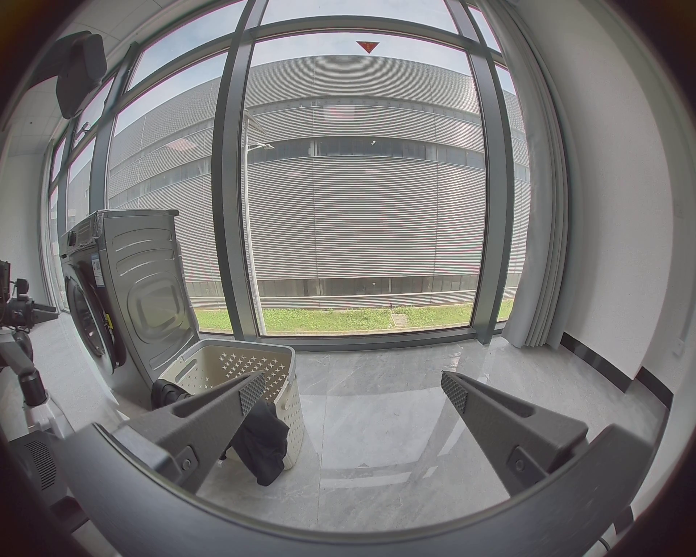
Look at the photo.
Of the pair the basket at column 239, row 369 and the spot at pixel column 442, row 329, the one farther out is the spot at pixel column 442, row 329.
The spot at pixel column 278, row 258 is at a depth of 99.0 cm.
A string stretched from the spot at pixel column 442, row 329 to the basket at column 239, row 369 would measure 116.6 cm.
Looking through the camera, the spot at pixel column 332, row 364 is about 96.1 cm away.
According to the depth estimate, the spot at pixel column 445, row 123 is 80.1 cm from the camera.
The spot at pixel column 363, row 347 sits 107.1 cm from the camera.
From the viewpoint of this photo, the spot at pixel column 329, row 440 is 54.1 cm away.
